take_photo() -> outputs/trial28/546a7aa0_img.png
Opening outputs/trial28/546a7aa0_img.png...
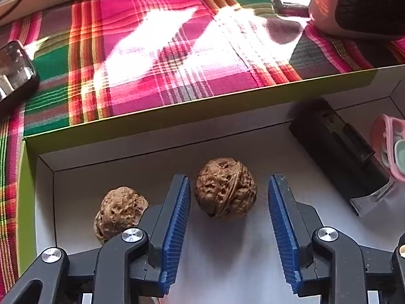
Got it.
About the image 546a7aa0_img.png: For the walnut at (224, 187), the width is 28 mm.
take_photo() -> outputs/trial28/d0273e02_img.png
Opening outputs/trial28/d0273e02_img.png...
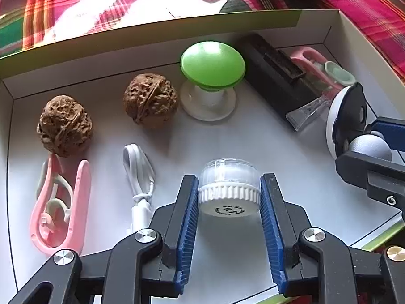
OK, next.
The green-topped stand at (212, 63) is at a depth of 137 mm.
